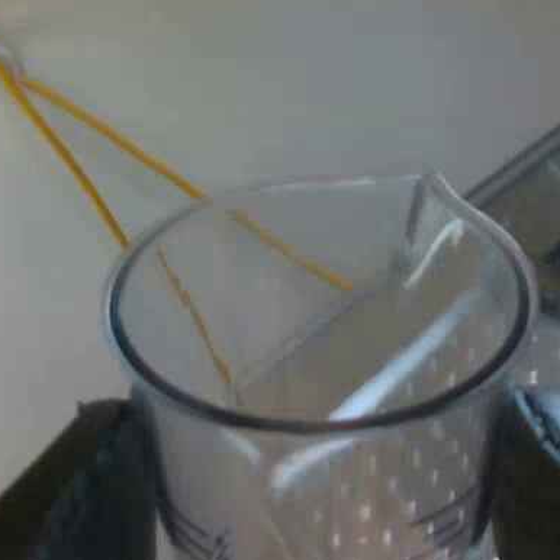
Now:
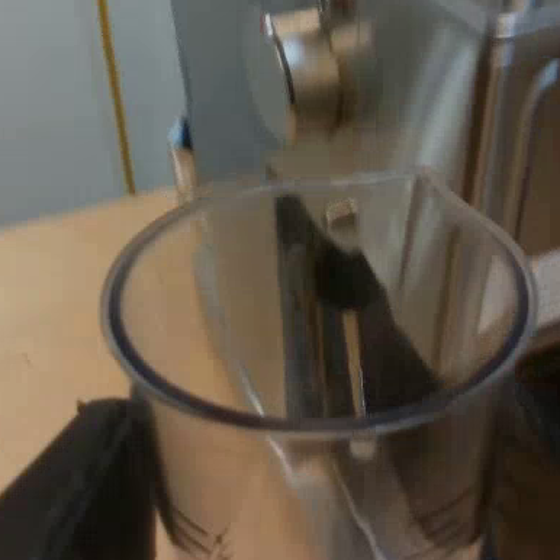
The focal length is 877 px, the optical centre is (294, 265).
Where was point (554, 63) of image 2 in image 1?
out of view
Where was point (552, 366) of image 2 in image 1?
out of view
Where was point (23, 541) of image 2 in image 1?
on the gripper
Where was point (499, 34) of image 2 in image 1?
out of view
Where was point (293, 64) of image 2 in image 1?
out of view
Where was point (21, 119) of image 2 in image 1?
hidden
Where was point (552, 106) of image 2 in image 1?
out of view
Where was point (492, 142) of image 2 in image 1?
out of view
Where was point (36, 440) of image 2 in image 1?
out of view
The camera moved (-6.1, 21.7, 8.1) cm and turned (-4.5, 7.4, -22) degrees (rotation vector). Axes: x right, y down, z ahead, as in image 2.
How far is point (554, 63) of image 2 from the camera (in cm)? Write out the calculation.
Match in image 1: out of view, so can't triangulate
Depth ≈ 17.2 cm
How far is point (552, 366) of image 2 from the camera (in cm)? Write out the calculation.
Match in image 1: out of view, so can't triangulate
Depth ≈ 44.6 cm
